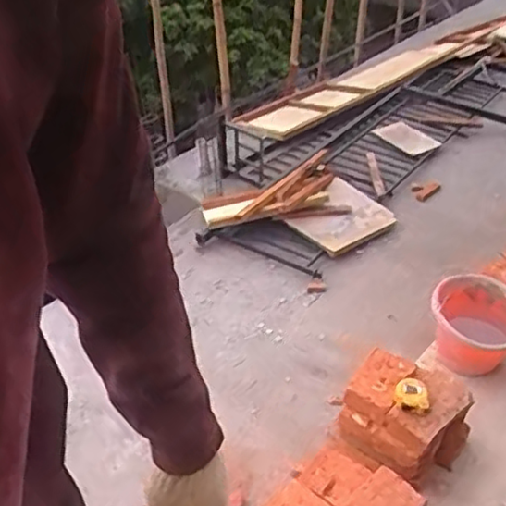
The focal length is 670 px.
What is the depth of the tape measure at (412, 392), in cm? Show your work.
Opposite edges: (394, 394), (428, 394)
True size: about 6.8 cm
Apparent size = 428 - 394 = 34 px
Depth = focal length * true size / apparent size = 670 * 6.8 / 34 = 134.0 cm
